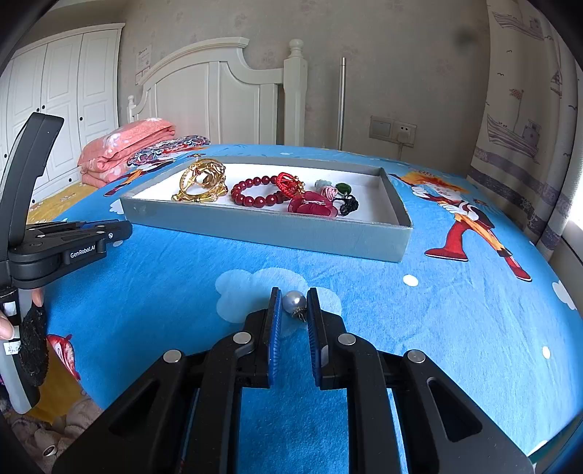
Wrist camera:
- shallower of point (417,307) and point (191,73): point (417,307)
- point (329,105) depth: 767 mm
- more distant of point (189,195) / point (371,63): point (371,63)
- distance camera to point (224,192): 261 mm
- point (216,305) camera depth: 131 mm
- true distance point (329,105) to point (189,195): 758 mm
